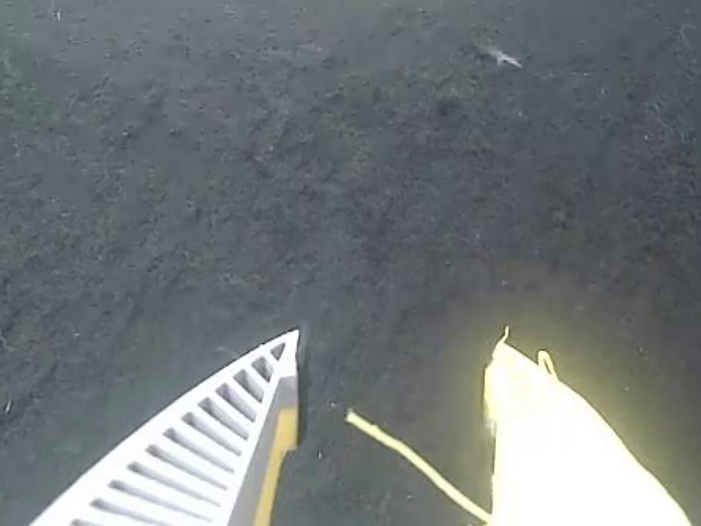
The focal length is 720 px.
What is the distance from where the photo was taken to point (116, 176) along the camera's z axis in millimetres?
250

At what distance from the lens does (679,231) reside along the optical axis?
227mm

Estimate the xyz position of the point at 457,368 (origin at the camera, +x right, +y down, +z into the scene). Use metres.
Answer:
(0.030, 0.030, 0.206)

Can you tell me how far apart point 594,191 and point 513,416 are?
0.480 ft

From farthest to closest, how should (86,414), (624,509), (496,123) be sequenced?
(496,123) → (86,414) → (624,509)

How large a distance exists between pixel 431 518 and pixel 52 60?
22.0cm

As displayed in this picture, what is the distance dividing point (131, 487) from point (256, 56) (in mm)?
216

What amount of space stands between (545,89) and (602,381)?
4.53 inches

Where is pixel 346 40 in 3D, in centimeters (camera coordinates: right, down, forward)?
(-0.2, -8.9, 28.2)

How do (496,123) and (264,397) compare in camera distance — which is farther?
(496,123)

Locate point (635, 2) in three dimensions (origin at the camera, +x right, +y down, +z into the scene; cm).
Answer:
(11.8, -10.7, 28.7)

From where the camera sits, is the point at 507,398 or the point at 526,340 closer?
the point at 507,398

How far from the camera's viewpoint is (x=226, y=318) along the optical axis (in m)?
0.22

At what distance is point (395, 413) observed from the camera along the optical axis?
7.90 inches

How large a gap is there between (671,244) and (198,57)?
18.6 cm

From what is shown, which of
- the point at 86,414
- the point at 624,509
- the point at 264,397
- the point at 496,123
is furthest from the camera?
the point at 496,123

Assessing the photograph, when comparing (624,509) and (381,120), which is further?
(381,120)

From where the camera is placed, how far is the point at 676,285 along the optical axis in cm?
21.7

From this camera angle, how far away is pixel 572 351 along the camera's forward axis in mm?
207

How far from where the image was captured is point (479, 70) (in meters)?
0.27

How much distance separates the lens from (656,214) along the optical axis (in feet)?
0.76

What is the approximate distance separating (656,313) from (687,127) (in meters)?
0.08

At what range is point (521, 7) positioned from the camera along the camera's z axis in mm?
288
